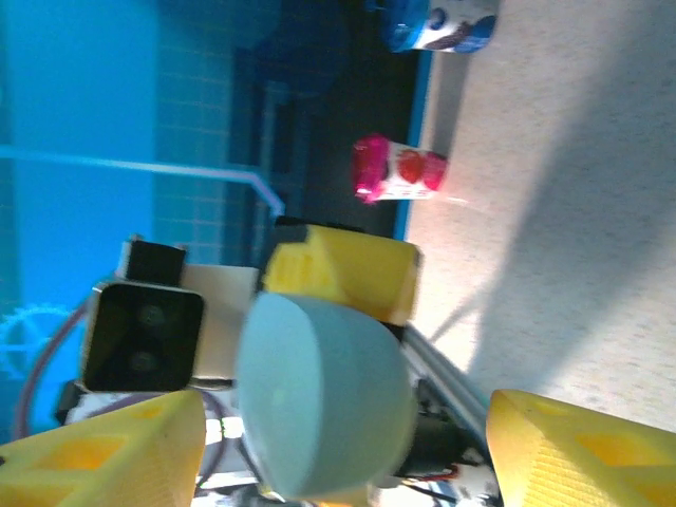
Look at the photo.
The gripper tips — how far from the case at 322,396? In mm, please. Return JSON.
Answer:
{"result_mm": 18}
